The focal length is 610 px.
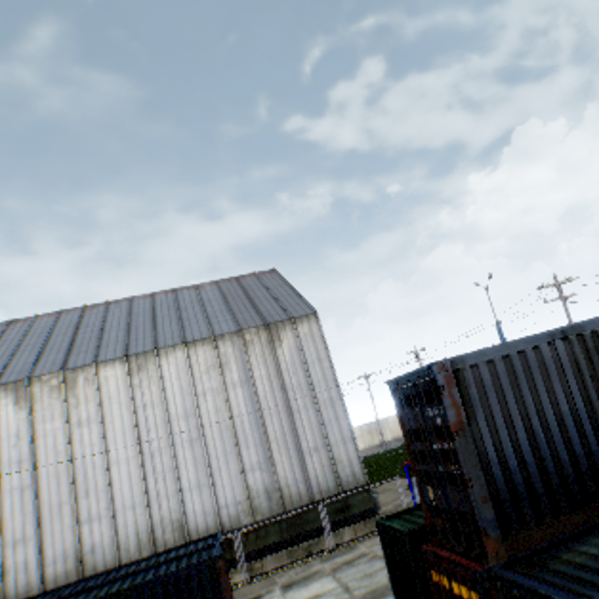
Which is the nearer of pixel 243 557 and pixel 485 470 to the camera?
pixel 485 470

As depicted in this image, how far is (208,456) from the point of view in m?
31.9

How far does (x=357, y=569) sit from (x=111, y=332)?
20.8 m

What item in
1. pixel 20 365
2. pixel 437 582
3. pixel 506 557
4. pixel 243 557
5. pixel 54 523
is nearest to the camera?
pixel 506 557

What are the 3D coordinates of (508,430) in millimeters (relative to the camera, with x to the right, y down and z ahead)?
(3336, 2066, 9401)

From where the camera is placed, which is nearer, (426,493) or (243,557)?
(426,493)

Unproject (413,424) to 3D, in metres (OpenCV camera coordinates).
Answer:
(2.15, 2.27, 11.17)

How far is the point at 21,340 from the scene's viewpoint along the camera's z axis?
3941cm

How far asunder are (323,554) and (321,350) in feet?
34.2

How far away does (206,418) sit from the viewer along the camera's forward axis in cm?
3266

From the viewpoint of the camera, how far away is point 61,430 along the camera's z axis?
32099 mm

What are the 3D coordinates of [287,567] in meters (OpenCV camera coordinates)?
(-0.17, 11.42, 28.02)

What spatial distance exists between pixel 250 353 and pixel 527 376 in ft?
83.4

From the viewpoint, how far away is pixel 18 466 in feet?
103

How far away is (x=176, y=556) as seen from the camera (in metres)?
20.4

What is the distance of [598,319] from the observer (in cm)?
1000

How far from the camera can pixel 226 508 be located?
3090cm

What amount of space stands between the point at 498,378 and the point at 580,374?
1.52 metres

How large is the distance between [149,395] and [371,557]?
45.7ft

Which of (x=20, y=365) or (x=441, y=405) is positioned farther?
(x=20, y=365)

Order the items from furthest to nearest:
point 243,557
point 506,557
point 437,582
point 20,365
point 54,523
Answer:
1. point 20,365
2. point 54,523
3. point 243,557
4. point 437,582
5. point 506,557

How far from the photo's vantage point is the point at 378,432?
79563mm

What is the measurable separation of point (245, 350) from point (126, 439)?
695 centimetres
